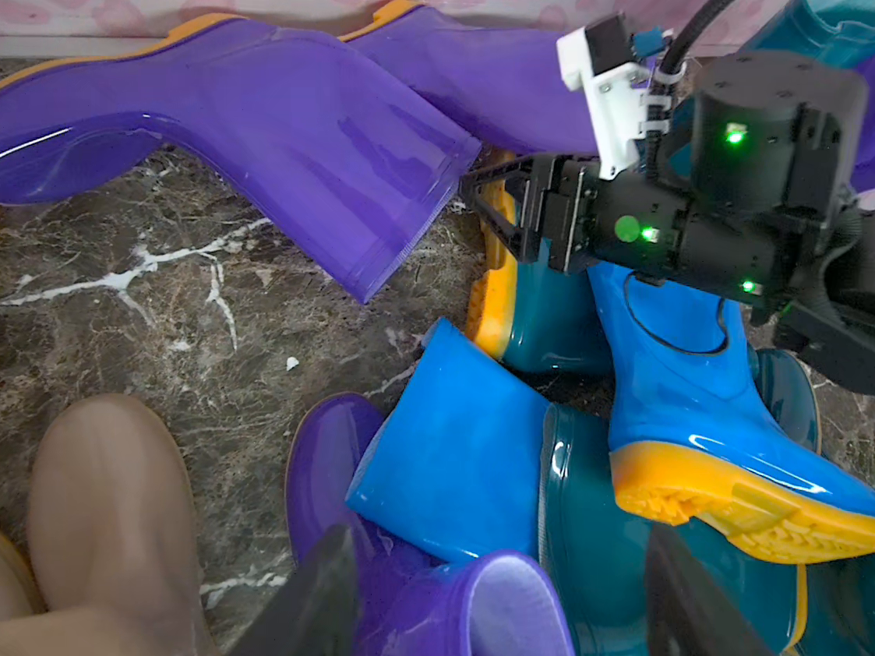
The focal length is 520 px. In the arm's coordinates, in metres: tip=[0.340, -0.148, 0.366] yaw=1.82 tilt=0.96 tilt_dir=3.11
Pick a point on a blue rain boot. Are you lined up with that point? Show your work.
Blue rain boot: pixel (455, 460)
Going straight down, the gripper lands at: (327, 524)
Gap right in the image ≈ 0.077 m
Gap up in the image ≈ 0.039 m
Image right, in the arm's axes = (cos(yaw), sin(yaw)) = (cos(1.82), sin(1.82)) = (-0.247, 0.969)
Image up, in the arm's axes = (-sin(yaw), cos(yaw)) = (-0.969, -0.247)
Move = gap right × image right + gap up × image up = 0.077 × (-0.247, 0.969) + 0.039 × (-0.969, -0.247) = (-0.057, 0.065) m
Target = tip + move = (0.340, -0.148) + (-0.057, 0.065) = (0.283, -0.083) m
Distance to move = √((-0.057)² + 0.065²) = 0.086 m
Lined up (within 0.02 m)? 0.086 ≥ 0.02, so no
